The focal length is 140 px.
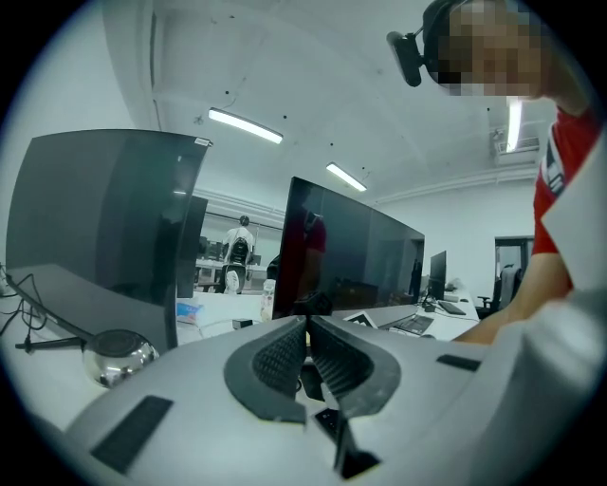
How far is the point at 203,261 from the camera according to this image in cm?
234.7

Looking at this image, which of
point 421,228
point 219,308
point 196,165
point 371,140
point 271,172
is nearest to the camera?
point 196,165

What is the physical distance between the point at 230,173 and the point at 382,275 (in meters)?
3.656

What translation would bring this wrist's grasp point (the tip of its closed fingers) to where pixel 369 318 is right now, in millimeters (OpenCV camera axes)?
(116, 90, 135)

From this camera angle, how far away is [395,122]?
1.787 m

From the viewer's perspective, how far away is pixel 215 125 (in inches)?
81.18

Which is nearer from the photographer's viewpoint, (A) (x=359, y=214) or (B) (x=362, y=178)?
(A) (x=359, y=214)

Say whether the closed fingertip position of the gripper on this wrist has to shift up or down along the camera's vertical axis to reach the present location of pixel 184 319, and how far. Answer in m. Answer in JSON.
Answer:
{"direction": "down", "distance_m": 0.226}

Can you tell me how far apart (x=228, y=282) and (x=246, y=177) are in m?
3.021

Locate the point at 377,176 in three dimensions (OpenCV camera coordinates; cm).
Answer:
(189.3, -178.4, 329.6)

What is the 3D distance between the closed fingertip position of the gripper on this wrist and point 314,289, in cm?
18.8

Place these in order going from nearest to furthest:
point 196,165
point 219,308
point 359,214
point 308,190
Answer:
1. point 196,165
2. point 308,190
3. point 359,214
4. point 219,308

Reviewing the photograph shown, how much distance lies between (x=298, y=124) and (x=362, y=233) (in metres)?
2.888

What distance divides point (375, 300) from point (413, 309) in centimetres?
33.7

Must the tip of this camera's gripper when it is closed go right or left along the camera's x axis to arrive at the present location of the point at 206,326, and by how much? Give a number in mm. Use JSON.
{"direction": "left", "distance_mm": 391}

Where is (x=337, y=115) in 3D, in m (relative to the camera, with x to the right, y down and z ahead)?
(0.545, -2.215, 1.931)

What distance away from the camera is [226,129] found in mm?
2191

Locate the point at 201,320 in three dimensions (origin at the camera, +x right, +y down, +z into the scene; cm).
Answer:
(-43.1, 31.6, 47.7)

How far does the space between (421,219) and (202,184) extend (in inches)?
198.07

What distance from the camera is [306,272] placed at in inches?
11.21

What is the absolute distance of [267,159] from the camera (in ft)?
10.124

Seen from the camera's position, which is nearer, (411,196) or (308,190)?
(308,190)

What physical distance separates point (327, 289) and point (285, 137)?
3.185 meters

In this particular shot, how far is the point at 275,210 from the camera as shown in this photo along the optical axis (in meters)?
3.068

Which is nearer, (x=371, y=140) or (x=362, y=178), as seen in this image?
(x=371, y=140)

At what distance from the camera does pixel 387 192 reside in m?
3.629

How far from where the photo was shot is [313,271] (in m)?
0.291
